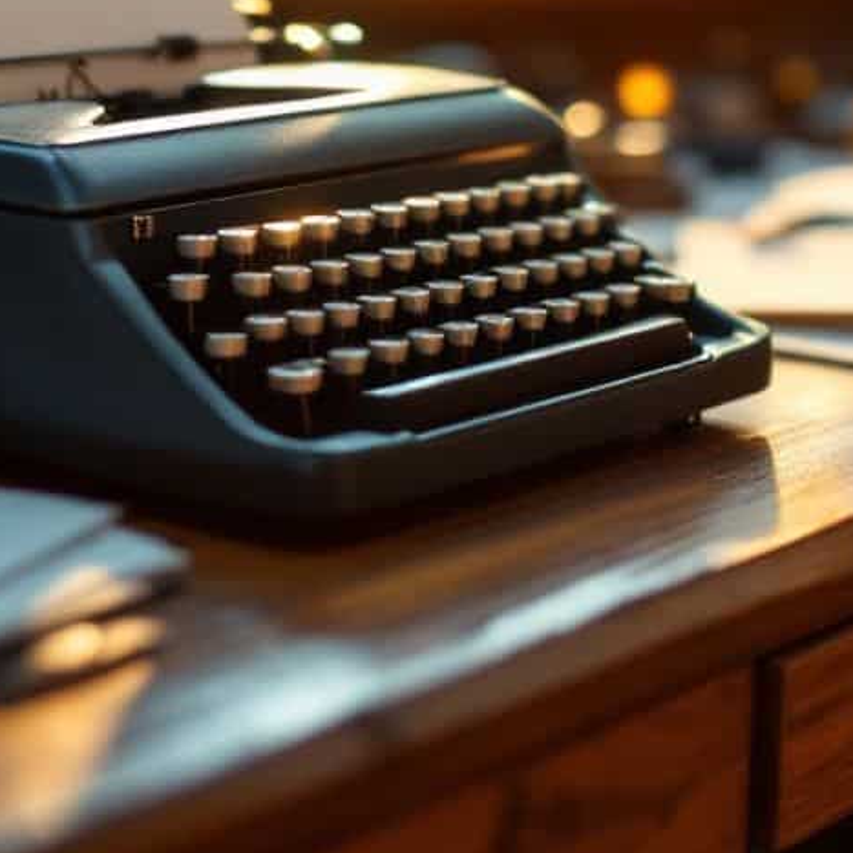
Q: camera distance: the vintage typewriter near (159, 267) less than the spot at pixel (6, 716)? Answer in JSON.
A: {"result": false}
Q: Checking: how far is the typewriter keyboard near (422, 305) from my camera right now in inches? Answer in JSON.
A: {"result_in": 42.0}
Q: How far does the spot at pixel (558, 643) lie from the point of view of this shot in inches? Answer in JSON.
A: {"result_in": 36.9}
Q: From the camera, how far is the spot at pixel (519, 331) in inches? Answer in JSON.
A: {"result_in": 42.9}
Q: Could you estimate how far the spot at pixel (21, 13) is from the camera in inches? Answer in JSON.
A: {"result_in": 46.1}
